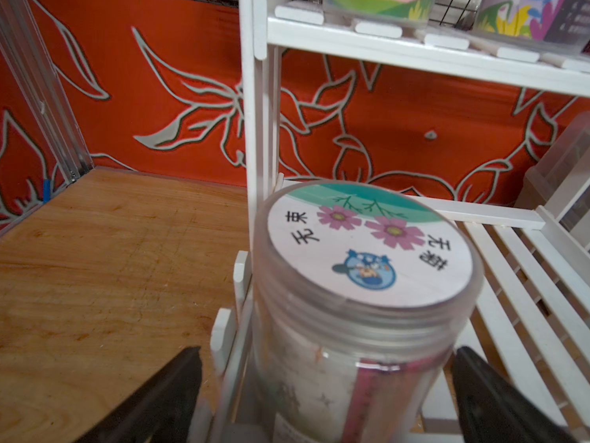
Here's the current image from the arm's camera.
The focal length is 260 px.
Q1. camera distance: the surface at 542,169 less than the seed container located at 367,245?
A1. no

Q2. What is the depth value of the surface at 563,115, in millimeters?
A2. 370

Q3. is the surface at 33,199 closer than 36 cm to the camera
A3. no

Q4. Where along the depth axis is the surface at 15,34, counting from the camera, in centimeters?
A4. 39.4

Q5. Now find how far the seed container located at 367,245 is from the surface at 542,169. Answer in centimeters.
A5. 45.8

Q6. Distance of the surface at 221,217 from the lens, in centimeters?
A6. 44.1

